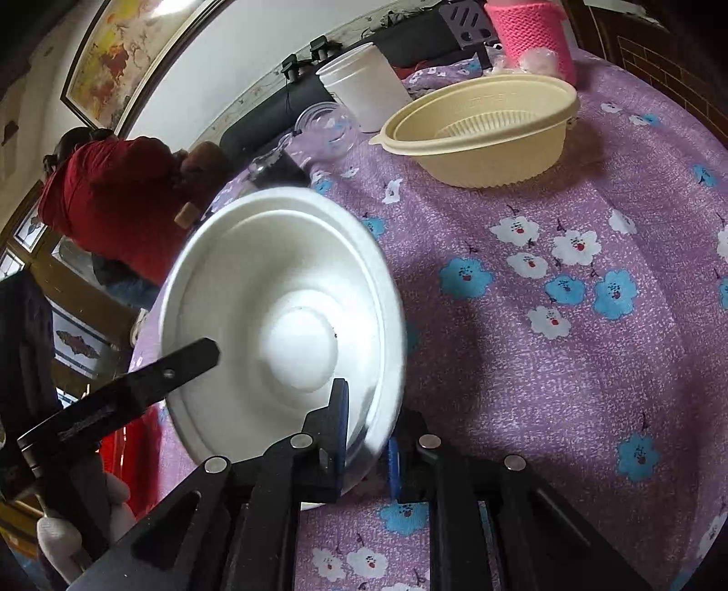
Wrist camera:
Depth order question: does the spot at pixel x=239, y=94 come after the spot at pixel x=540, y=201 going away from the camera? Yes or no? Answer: Yes
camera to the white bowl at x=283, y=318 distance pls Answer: ~6.5 in
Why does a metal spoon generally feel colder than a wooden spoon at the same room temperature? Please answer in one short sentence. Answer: Metal conducts heat away from the hand faster than wood does.
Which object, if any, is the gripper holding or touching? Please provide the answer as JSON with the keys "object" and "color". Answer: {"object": "bowl", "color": "white"}
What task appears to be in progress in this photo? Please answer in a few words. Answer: Handling a bowl on a table.
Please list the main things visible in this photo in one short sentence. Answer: The photo shows a white bowl, a cream-colored basket-like container, a white tub, a pink container, a floral purple tablecloth, a framed picture, a person in red and a black gripper.
